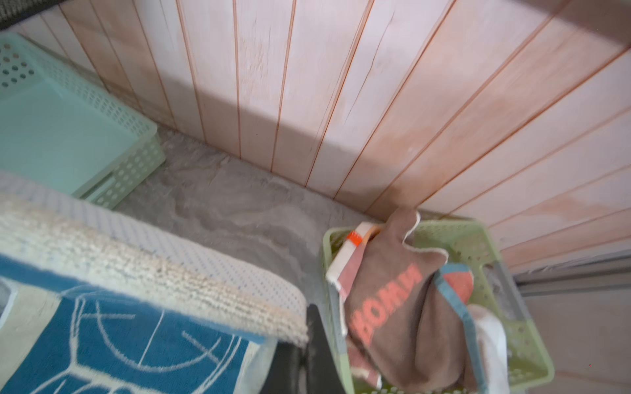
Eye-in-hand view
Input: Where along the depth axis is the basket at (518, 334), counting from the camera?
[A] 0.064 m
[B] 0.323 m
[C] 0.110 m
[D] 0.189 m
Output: [B]
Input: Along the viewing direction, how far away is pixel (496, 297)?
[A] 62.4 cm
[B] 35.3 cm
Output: [B]
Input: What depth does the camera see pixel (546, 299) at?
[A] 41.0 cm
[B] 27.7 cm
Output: [A]
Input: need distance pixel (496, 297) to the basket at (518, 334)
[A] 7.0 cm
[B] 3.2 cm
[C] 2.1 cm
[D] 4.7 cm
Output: [D]
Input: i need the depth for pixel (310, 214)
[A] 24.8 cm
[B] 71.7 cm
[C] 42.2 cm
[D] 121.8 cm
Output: [C]
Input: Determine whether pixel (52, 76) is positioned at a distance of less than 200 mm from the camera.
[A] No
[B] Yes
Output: [A]
